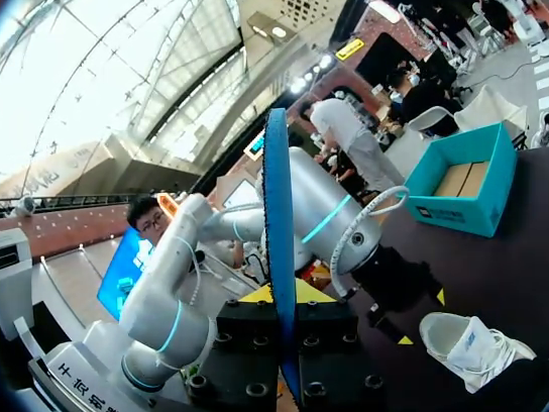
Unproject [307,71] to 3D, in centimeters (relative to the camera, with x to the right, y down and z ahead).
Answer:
(96.1, -419.1, 560.6)

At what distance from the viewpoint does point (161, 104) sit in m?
4.739

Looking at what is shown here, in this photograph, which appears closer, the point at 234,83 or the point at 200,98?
the point at 200,98

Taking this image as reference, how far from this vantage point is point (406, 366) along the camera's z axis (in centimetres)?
30.6

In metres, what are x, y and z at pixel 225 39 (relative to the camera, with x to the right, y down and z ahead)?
(-1.485, -4.689, 4.573)

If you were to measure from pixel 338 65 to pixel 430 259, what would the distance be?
20.144ft

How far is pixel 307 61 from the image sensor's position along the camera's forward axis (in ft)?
17.300

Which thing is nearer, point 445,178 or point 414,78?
point 445,178

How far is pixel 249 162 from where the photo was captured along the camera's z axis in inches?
299.53

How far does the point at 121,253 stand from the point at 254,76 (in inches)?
252.76

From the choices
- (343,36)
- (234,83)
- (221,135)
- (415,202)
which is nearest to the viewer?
(415,202)

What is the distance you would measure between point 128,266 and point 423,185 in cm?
181.4

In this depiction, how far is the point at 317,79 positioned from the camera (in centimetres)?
558.5

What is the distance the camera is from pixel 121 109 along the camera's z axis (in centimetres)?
376.7

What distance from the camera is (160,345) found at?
0.283 metres

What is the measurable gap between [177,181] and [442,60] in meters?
7.784

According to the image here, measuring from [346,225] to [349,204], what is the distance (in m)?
0.030

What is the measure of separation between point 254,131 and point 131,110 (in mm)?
4532

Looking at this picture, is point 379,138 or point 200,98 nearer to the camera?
point 379,138

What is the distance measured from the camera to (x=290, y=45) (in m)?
5.004

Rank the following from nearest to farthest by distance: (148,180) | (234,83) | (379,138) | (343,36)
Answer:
1. (379,138)
2. (343,36)
3. (148,180)
4. (234,83)

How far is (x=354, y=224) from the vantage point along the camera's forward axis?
0.250 meters

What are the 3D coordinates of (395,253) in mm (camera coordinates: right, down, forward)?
(171, 70, 263)
